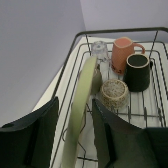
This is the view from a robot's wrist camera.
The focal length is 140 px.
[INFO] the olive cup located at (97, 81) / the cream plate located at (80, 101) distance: 20.3 centimetres
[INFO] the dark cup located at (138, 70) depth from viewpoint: 30.8 centimetres
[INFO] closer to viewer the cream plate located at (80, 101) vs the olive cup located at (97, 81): the cream plate
